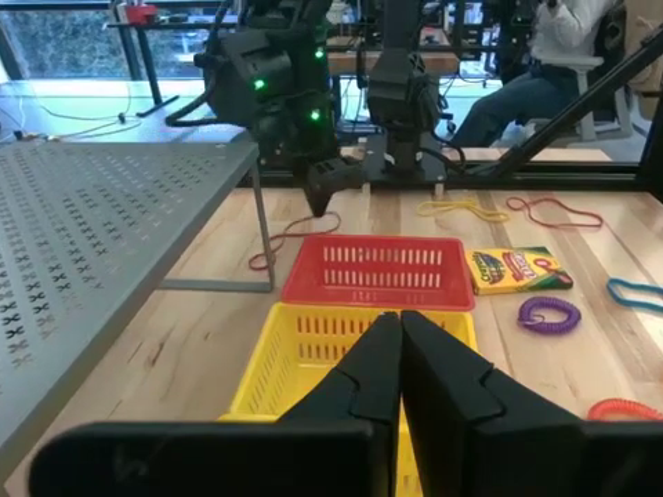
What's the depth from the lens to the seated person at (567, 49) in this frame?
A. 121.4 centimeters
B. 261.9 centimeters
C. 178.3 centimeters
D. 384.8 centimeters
C. 178.3 centimeters

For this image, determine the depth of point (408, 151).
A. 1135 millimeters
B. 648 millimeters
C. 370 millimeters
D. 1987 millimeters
B. 648 millimeters

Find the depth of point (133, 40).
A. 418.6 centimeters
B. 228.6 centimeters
A. 418.6 centimeters

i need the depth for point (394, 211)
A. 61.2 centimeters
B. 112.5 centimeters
A. 61.2 centimeters

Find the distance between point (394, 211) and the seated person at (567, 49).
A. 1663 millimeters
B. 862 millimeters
A. 1663 millimeters

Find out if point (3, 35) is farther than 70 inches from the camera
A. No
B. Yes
B. Yes

